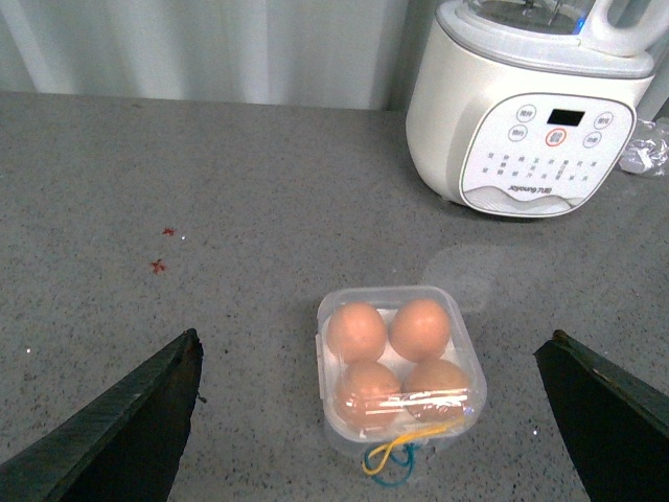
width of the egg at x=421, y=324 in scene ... 42mm
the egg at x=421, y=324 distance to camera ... 294mm
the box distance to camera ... 247mm
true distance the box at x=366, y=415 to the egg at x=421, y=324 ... 78mm
